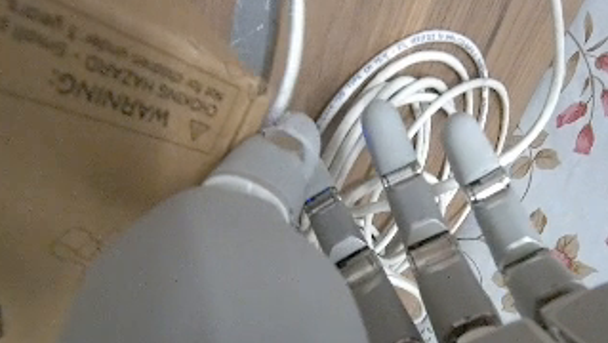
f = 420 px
Is distance camera to the surface at (12, 145) smaller than 0.04 meters? True or false?
=> False.
What's the distance to the white coils at pixel (416, 84) from the camera position? A rough figure will do.
=> About 0.24 meters.
Find the depth of the surface at (12, 189). A rough figure will do.
=> About 0.10 meters.
Which is the more distant of the surface at (485, 23) and the surface at (349, 149)?
=> The surface at (485, 23).
Looking at this photo, is the surface at (92, 60) farther from the camera than the surface at (399, 82)? True or false?
=> False.
What depth would a depth sensor at the camera report for the surface at (485, 185)? A rough figure will do.
=> About 0.13 meters.
Say how far the surface at (12, 189) is from the white coils at pixel (416, 84). A rough figure will do.
=> About 0.19 meters.
